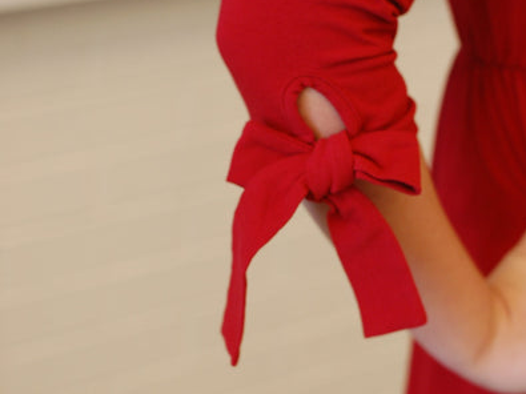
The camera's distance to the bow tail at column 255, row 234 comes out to 77.3 centimetres.
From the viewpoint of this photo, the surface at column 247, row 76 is 76.8 centimetres away.
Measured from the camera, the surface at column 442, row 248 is 85.0 centimetres away.
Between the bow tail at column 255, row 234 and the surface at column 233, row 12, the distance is 14.8 centimetres.
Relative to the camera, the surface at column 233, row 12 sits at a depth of 75.9 centimetres.
